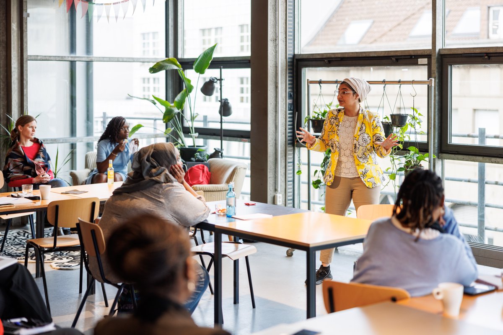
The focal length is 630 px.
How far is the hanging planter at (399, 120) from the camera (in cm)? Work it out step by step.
Edges: (390, 116), (408, 116)
Physical size ≈ 15.9 cm
Size in pixels = 408 - 390 = 18 px
Distance = focal length * physical size / size in pixels = 630 * 15.9 / 18 = 556.5 cm
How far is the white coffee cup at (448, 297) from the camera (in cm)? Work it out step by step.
Edges: (450, 282), (450, 317)
Physical size ≈ 12.6 cm
Size in pixels = 317 - 282 = 35 px
Distance = focal length * physical size / size in pixels = 630 * 12.6 / 35 = 226.8 cm
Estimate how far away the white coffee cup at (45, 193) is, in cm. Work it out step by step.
Edges: (45, 184), (45, 199)
Physical size ≈ 12.2 cm
Size in pixels = 199 - 184 = 15 px
Distance = focal length * physical size / size in pixels = 630 * 12.2 / 15 = 512.4 cm
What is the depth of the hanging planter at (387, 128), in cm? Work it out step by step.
Edges: (382, 121), (386, 138)
Physical size ≈ 15.4 cm
Size in pixels = sqrt((386 - 382)^2 + (138 - 121)^2) = 17 px
Distance = focal length * physical size / size in pixels = 630 * 15.4 / 17 = 570.7 cm
